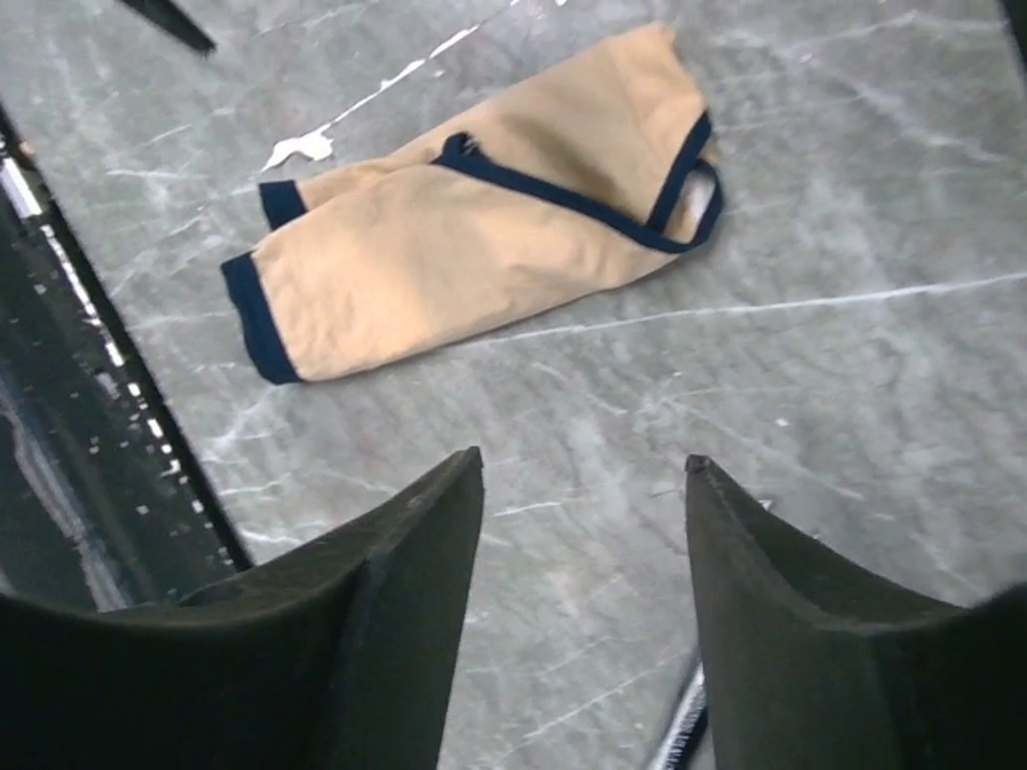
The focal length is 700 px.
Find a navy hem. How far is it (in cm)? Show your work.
Position in the image: (265, 345)
Opposite edges: (231, 259), (282, 384)
Size in pixels = √((282 - 231)² + (384 - 259)²) = 135 px
Actual size ≈ 5.7 cm
Distance from the camera = focal length × actual size / size in pixels = 700 × 5.7 / 135 = 29.6 cm
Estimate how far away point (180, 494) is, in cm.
33.5
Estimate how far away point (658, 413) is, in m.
0.301
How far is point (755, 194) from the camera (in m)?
0.288
